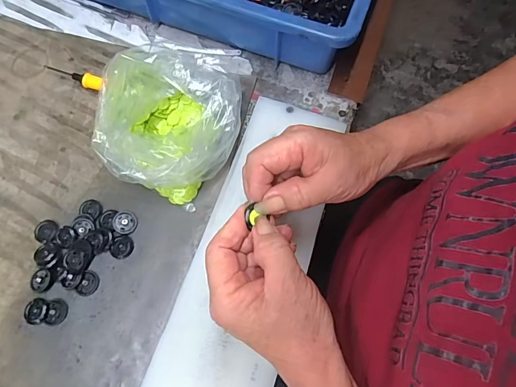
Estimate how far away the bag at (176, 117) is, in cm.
34.4
